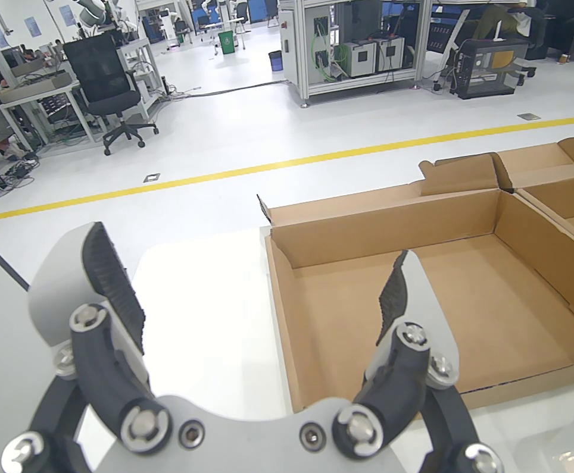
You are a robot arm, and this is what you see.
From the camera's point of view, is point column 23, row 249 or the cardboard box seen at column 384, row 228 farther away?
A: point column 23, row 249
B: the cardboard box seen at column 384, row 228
A
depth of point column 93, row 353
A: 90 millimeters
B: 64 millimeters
B
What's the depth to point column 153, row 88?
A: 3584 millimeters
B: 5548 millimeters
A
